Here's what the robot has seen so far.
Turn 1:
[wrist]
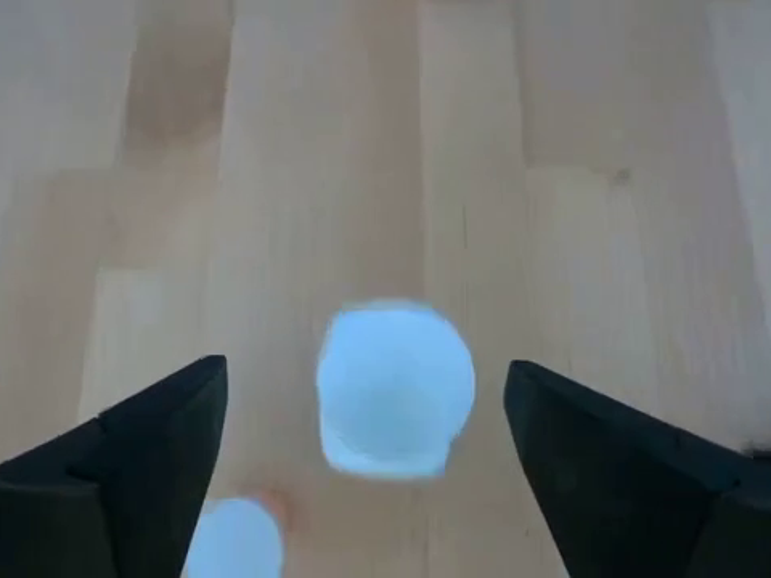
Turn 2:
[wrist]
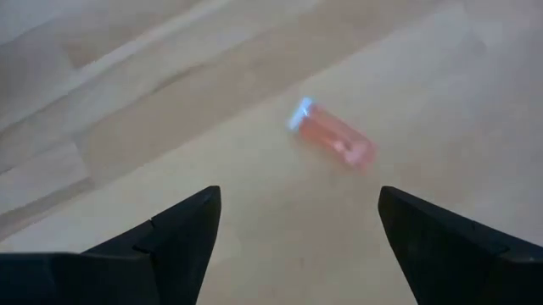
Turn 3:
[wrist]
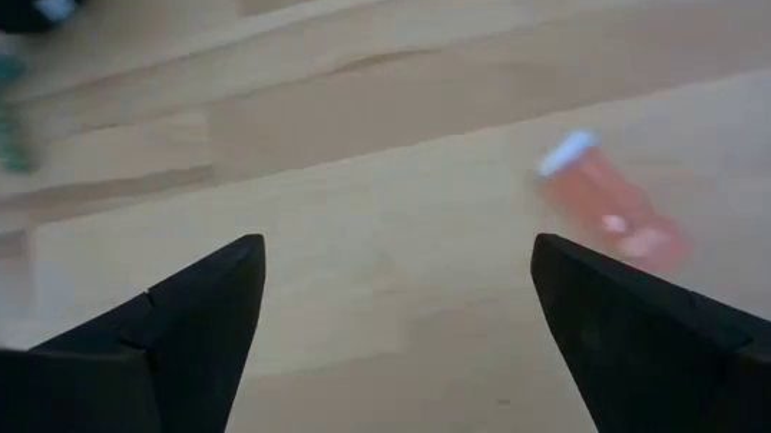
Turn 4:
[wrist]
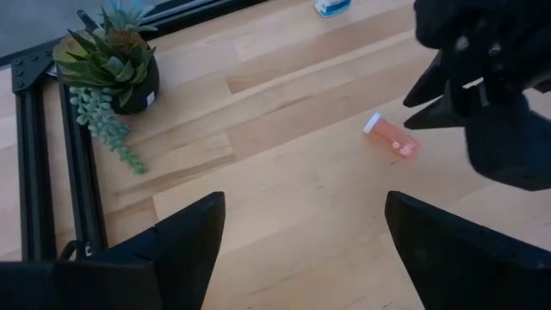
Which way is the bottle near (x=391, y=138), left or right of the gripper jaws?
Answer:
right
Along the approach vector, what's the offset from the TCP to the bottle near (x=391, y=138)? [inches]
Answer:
8.9
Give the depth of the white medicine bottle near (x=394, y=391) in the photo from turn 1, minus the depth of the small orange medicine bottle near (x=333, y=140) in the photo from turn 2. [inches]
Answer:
-3.3
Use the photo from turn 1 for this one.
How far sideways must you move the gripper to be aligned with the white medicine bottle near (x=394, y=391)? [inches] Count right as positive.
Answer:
0.3
